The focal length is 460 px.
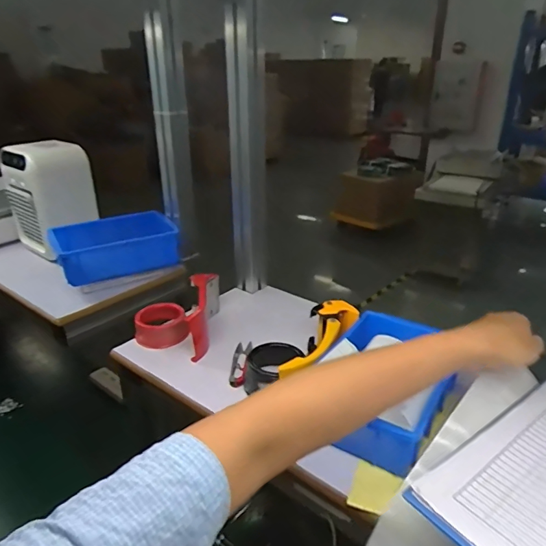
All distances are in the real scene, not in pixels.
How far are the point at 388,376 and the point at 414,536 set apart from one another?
0.478 feet

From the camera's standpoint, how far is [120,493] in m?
0.294

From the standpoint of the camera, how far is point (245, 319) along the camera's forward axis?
2.283ft

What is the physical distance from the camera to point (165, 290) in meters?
0.840

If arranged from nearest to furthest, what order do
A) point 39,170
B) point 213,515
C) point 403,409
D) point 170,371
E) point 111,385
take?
point 213,515 → point 403,409 → point 170,371 → point 39,170 → point 111,385

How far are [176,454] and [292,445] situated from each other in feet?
0.307

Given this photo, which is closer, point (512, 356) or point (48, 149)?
point (512, 356)

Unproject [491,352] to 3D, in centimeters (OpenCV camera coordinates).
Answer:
(19.5, 7.1, 41.2)

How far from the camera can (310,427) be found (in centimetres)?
36.7

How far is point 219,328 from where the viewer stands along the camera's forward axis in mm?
695

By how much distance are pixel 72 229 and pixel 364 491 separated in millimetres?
610

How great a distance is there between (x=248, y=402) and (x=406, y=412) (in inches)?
6.92

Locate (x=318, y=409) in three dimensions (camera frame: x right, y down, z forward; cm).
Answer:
(3.6, 10.9, 36.9)

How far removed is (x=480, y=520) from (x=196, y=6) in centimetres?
84.0

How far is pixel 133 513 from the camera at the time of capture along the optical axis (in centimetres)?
28.4

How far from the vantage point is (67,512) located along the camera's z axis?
28.5cm

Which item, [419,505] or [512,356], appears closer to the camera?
[419,505]

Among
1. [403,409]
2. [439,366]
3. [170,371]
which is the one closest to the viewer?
[439,366]

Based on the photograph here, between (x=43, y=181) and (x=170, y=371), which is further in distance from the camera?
(x=43, y=181)

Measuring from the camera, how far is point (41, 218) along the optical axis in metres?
0.946

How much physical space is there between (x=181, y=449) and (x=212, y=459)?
0.073 feet

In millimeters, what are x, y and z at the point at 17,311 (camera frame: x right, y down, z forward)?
(-748, 113, 1360)

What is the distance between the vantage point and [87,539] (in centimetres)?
26.5
